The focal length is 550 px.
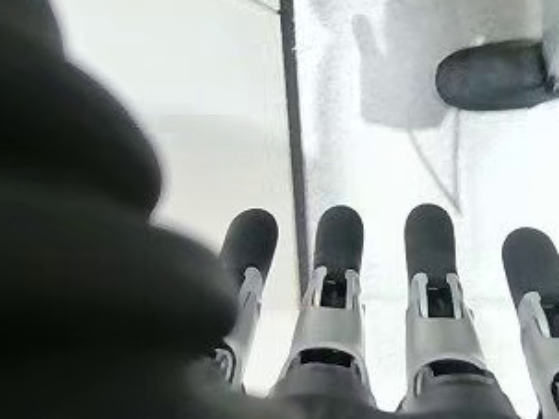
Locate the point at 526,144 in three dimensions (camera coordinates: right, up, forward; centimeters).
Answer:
(24.8, 6.5, 53.0)

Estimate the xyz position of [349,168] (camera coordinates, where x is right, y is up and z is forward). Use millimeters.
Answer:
(78, 45, 599)

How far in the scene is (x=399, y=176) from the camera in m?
0.581

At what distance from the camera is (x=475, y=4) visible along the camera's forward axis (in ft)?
1.732

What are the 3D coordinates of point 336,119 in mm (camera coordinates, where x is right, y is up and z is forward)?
(63, 99, 597)

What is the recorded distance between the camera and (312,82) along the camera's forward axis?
1.971ft

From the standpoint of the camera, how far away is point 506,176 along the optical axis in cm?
54.1

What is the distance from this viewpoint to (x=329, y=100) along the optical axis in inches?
23.51

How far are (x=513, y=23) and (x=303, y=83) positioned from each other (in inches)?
8.77

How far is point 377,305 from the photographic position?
612 mm

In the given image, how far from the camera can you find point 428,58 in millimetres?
552

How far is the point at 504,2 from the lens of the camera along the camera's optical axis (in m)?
0.517

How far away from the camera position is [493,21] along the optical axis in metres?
0.523
